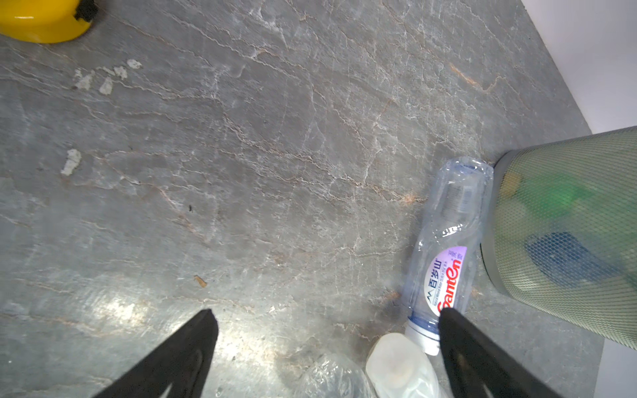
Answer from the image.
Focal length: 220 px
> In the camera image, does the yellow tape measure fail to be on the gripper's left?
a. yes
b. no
b. no
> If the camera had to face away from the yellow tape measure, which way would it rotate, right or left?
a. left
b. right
b. right
